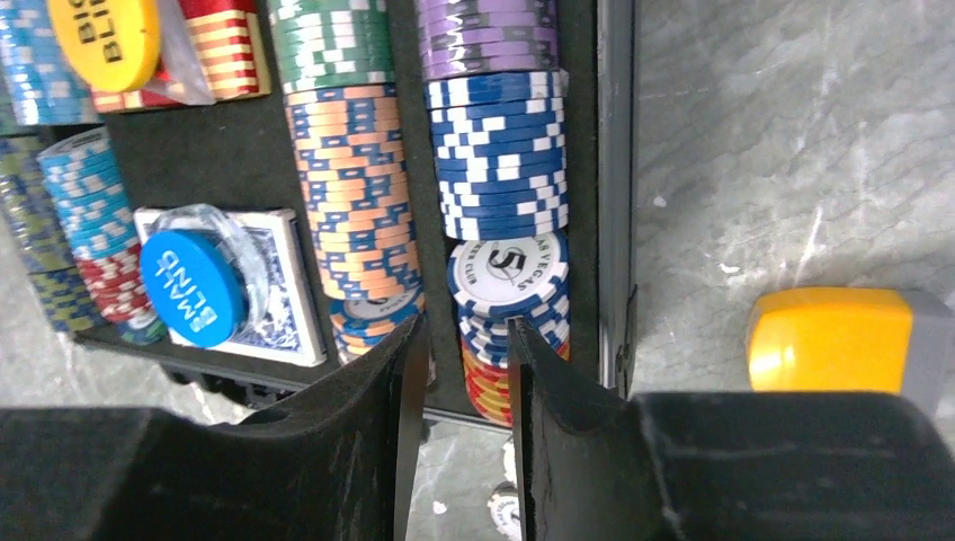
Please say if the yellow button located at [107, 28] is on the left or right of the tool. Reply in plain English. My answer: left.
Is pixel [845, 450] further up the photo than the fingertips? No.
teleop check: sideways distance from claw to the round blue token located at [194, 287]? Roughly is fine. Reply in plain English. Roughly 108mm to the left for the round blue token located at [194, 287].
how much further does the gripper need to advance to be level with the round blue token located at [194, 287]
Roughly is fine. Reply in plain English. The round blue token located at [194, 287]: 34mm.
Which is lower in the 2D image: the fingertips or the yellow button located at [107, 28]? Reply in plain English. In the 2D image, the fingertips appear lower than the yellow button located at [107, 28].
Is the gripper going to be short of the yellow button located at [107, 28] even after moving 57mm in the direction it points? Yes.
